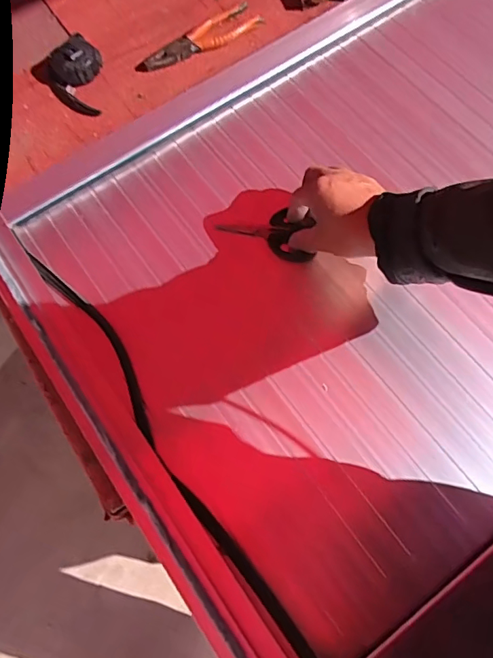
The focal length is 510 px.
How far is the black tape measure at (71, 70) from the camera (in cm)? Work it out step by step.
Edge pixels: (41, 60), (100, 114)
True span ≈ 10.4 cm
Span in pixels = sqrt((100 - 41)^2 + (114 - 60)^2) = 80 px
Depth = focal length * true span / span in pixels = 510 * 10.4 / 80 = 66.3 cm
